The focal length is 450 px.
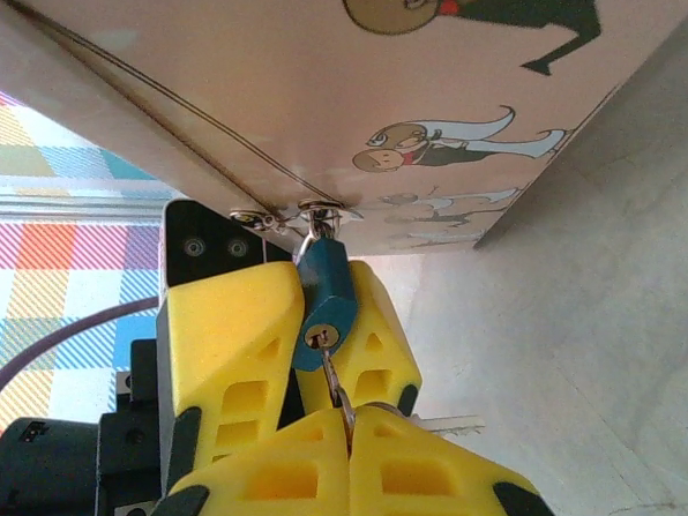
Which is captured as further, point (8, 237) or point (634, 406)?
point (8, 237)

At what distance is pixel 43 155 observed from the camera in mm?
712

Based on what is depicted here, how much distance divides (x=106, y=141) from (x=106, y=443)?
4.25 inches

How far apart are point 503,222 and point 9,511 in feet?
0.78

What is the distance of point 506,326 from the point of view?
0.674ft

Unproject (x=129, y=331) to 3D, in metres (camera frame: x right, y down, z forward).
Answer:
(-0.368, 0.127, 0.773)

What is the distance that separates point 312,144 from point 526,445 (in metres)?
0.17

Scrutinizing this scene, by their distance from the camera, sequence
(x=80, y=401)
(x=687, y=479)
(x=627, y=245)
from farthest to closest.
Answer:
(x=80, y=401)
(x=627, y=245)
(x=687, y=479)

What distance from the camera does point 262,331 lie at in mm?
100

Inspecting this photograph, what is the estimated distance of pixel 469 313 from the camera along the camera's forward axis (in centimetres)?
23.9

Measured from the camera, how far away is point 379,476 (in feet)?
0.22

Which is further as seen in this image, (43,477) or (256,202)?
(43,477)

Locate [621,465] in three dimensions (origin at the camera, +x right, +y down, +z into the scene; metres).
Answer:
(0.087, 0.065, 0.140)

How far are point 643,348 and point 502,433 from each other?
0.09 metres

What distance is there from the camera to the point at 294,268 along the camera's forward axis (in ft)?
0.36

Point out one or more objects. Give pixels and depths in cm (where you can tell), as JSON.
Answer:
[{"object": "pink tin", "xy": [439, 76]}, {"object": "thin key", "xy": [331, 374], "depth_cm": 10.8}, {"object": "small teal padlock", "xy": [323, 293], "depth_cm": 9.9}]

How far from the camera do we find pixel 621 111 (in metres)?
0.14

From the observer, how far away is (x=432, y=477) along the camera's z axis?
0.07m
